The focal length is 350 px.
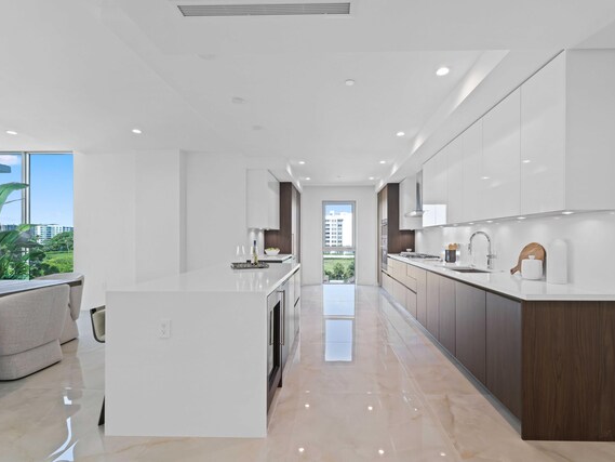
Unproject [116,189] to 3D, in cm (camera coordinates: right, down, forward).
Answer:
(-324, -70, 603)

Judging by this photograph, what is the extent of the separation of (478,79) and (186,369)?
2.90 meters

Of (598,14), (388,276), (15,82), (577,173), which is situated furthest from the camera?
(388,276)

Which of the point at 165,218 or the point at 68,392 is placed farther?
the point at 165,218

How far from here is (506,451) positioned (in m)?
1.94

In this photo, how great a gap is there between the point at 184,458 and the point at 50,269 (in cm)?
588

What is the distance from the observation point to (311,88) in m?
3.22

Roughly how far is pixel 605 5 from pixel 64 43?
11.2 feet

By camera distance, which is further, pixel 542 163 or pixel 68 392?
pixel 68 392

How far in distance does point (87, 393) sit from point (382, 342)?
2844 millimetres

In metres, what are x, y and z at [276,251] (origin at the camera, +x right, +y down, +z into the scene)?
(-0.58, 0.39, 6.60)

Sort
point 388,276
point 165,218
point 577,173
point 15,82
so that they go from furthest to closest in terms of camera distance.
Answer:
1. point 388,276
2. point 165,218
3. point 15,82
4. point 577,173

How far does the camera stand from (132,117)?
4.31m

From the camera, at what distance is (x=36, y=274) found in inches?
246

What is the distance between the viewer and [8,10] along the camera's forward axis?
7.45 feet

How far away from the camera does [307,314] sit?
559 centimetres

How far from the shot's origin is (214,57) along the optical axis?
106 inches

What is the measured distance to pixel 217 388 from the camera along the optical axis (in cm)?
216

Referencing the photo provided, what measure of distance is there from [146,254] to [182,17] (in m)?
4.72

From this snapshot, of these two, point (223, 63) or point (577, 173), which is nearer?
point (577, 173)

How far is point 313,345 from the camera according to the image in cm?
390

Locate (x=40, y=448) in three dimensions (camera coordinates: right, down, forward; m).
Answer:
(-1.54, 1.26, 2.07)

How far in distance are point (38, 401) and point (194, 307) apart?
63.4 inches
